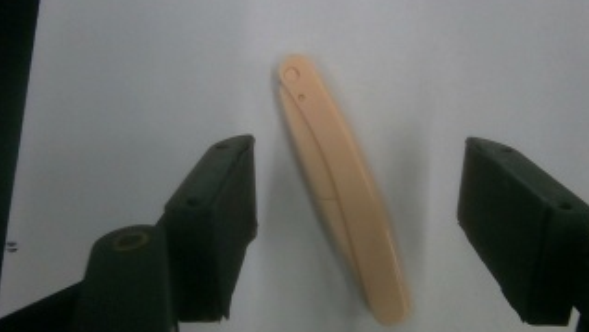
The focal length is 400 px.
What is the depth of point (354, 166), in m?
0.114
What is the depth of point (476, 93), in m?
0.128
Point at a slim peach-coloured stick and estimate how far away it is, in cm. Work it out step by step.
Pixel: (343, 193)
Edge pixels: (287, 58), (401, 320)
Size in pixels = √((401 - 287)² + (320 - 58)²) = 286 px
Actual size ≈ 8.2 cm
Distance = focal length · actual size / size in pixels = 400 · 8.2 / 286 = 11.5 cm
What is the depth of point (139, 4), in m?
0.120
